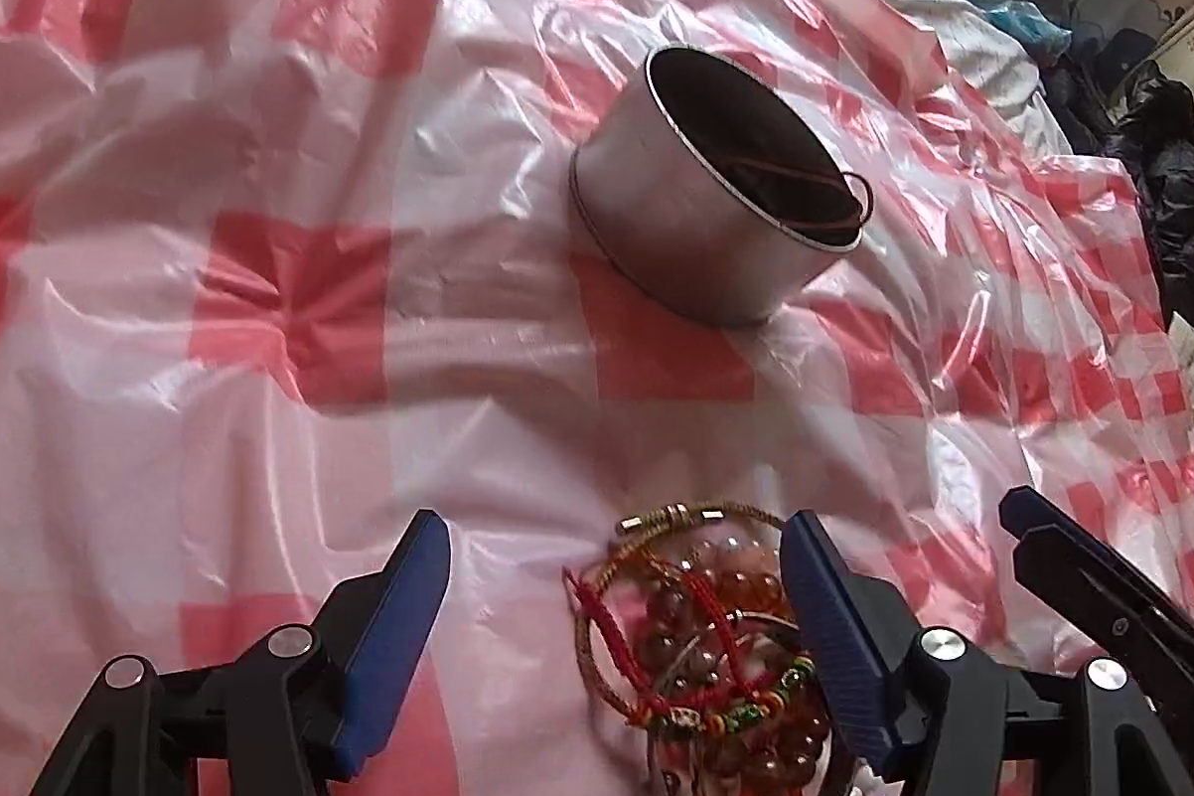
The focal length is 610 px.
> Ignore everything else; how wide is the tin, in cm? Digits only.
8.7
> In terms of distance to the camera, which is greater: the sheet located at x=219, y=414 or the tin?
tin
